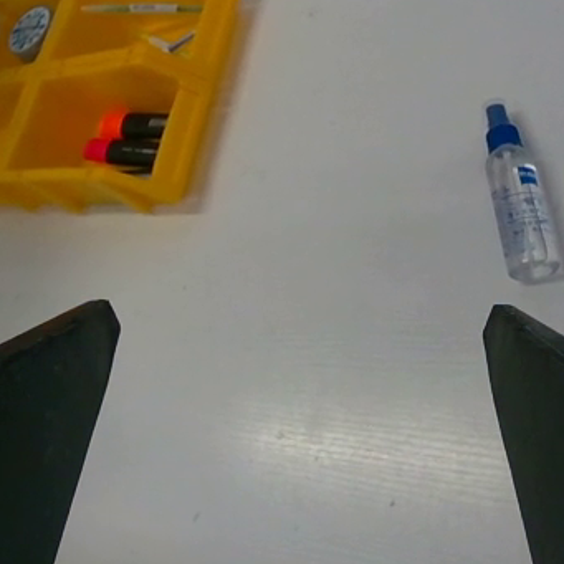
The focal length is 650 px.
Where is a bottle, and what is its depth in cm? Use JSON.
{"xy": [523, 210], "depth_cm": 40.6}
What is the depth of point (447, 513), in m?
0.382
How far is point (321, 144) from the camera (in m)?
0.535
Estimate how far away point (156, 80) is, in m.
0.582
